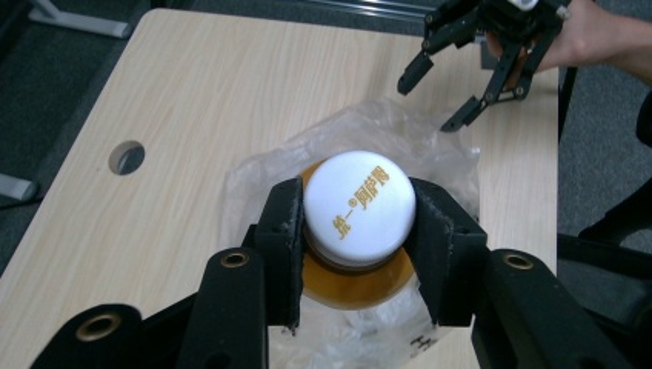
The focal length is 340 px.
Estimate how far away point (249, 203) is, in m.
0.390
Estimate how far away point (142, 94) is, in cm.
46.3
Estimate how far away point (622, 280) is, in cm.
48.7
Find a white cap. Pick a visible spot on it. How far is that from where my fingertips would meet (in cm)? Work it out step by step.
Where the fingertips would meet: at (354, 206), depth ≈ 11.4 cm
White cap: at (359, 196), depth ≈ 9.1 cm
Ahead = object depth - fingertip depth = 9.1 - 11.4 = -2.3 cm
Right of the fingertips ≈ -0.1 cm
Down from the fingertips ≈ -0.4 cm
Total distance = √(ahead² + right² + down²) = √((-2.3)² + (-0.1)² + (-0.4)²) = 2.3 cm
